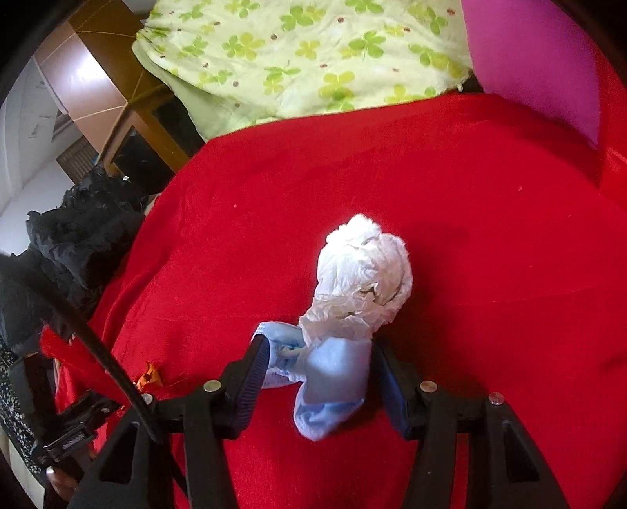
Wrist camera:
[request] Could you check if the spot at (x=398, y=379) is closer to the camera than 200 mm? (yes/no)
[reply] Yes
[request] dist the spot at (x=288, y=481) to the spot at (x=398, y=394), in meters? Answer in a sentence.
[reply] The segment joining the spot at (x=288, y=481) and the spot at (x=398, y=394) has a length of 0.090 m.
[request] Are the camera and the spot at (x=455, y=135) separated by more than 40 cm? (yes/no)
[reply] No
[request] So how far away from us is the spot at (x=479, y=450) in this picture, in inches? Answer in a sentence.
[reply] The spot at (x=479, y=450) lies at roughly 2.0 in from the camera.
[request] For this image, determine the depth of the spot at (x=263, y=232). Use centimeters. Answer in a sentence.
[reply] The distance between the lens and the spot at (x=263, y=232) is 26.5 cm.
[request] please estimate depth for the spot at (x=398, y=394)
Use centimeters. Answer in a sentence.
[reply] The distance between the lens and the spot at (x=398, y=394) is 7.5 cm.
